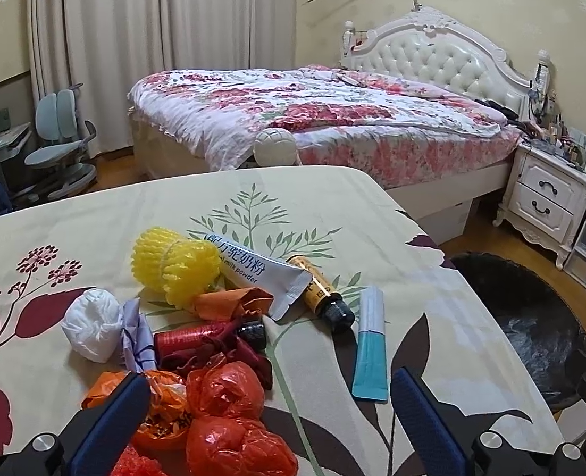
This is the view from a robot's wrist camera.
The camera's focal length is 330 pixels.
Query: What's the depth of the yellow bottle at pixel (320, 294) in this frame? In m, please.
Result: I'd estimate 0.229 m.
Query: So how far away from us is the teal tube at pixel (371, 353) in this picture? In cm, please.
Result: Roughly 20.3 cm.
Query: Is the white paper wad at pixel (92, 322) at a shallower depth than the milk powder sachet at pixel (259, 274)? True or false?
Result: true
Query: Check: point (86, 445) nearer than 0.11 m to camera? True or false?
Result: true
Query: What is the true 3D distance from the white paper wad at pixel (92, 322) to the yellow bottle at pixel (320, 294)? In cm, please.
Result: I'd say 16.0 cm.
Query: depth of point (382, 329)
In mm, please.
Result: Roughly 220 mm.
